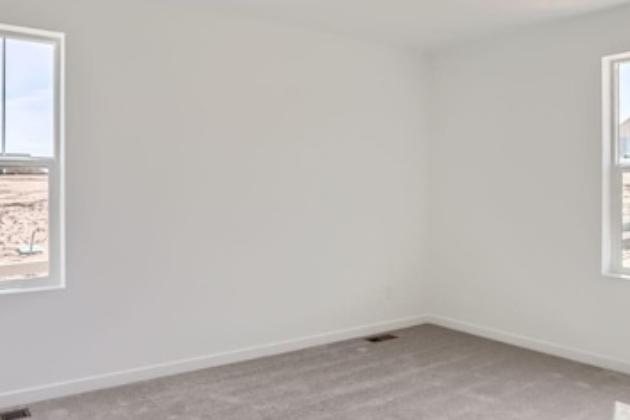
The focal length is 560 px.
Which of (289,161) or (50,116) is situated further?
(289,161)

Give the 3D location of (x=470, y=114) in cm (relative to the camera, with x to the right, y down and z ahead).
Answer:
(133, -82, 487)

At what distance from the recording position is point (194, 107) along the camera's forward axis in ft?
12.4

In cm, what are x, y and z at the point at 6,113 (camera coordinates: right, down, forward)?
(-179, -56, 317)

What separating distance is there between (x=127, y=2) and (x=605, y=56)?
3.25 m

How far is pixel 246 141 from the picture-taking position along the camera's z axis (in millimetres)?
4056

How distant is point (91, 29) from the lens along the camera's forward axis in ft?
11.0

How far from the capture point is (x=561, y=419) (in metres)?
3.12

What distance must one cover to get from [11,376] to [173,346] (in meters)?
0.99

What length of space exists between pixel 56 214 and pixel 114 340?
87 cm

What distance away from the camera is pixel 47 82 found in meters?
3.30

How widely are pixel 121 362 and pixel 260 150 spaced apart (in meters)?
1.75

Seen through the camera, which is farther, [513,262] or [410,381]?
[513,262]

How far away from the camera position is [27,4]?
3148mm

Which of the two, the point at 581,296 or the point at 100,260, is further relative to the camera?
the point at 581,296

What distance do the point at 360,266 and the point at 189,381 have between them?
1788mm

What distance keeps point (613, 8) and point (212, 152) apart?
9.54 ft

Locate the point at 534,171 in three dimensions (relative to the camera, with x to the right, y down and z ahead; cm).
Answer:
(170, -30, 444)

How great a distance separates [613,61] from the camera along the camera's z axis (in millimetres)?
4031

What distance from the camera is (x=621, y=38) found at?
3891 mm

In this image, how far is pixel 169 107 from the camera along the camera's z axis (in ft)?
12.1
